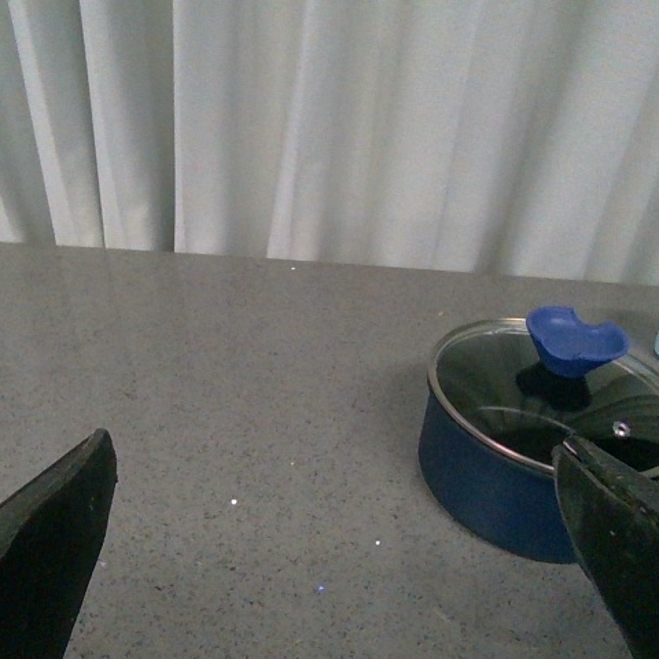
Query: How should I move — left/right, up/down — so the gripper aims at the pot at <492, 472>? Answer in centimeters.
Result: 12.1 cm to the right and 16.9 cm down
